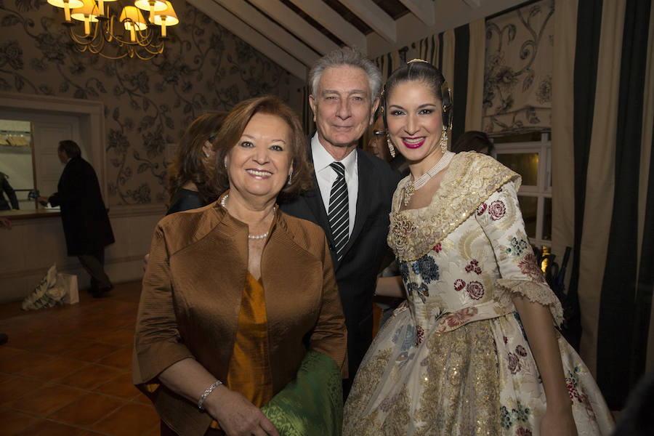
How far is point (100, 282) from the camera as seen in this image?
5.05m

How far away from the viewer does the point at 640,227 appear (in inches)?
104

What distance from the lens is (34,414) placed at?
2.65 meters

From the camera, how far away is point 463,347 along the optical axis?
1.20 metres

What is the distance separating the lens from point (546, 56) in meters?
3.21

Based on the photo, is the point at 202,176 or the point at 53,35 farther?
the point at 53,35

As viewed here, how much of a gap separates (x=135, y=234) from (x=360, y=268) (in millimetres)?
5248

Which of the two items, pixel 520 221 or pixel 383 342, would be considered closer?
pixel 520 221

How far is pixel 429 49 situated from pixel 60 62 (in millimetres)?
4419

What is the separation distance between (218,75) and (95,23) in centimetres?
195

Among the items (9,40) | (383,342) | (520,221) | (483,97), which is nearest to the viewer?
(520,221)

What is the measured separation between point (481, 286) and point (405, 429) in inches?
18.3

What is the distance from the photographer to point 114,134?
552 cm

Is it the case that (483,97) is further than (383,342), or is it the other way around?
(483,97)

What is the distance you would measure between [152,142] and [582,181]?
211 inches

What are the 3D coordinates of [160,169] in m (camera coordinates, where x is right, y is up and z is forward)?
(-2.49, 0.72, 6.04)

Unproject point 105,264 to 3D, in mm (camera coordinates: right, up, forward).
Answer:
(-3074, -649, 5609)

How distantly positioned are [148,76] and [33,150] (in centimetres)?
176

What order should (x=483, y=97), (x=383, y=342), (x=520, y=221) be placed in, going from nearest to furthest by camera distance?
1. (x=520, y=221)
2. (x=383, y=342)
3. (x=483, y=97)

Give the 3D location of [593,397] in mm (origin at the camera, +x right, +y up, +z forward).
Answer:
(750, -504, 1141)

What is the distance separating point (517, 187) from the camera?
1.18 metres

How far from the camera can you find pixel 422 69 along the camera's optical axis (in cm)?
126

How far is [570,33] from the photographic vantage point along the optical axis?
2912 mm
